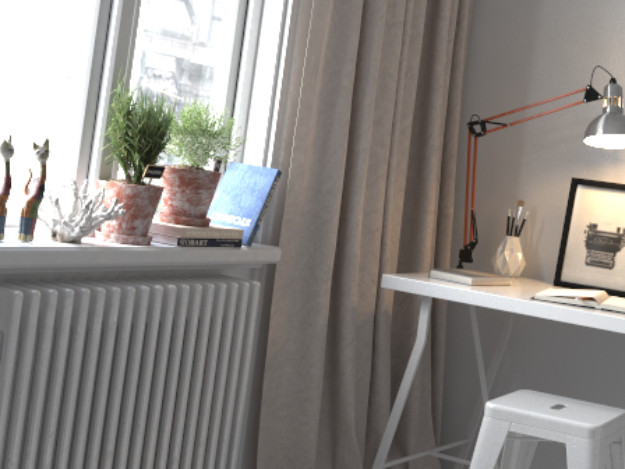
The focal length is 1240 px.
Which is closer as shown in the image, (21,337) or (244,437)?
(21,337)

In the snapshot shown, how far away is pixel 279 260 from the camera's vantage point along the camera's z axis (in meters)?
3.37

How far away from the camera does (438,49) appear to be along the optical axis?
3.80 m

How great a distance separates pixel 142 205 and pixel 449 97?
4.53ft

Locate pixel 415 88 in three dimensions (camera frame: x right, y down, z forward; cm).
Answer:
(31, -45, 375)

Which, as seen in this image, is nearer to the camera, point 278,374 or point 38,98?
point 38,98

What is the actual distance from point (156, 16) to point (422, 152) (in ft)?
3.47

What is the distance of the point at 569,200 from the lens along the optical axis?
3739 millimetres

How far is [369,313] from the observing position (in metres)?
3.66

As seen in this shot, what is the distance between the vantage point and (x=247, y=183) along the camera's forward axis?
3.33 m

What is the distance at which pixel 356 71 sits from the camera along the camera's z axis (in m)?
3.50

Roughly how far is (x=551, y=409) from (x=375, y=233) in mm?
811

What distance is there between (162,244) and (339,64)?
0.77 m

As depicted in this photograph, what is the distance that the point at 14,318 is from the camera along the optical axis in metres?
2.56

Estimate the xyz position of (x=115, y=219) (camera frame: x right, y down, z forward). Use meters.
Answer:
(-0.45, -0.04, 2.92)

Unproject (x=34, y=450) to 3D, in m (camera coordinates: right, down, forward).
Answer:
(-0.57, 0.44, 2.66)

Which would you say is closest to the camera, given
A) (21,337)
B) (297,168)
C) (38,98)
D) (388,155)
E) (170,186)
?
(21,337)

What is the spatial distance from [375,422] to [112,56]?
4.68 ft

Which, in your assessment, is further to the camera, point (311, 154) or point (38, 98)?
point (311, 154)

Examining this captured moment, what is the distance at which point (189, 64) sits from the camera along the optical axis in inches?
128

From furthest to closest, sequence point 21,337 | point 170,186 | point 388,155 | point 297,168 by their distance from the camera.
point 388,155
point 297,168
point 170,186
point 21,337

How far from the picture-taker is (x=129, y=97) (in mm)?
2895

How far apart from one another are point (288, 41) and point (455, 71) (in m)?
0.79
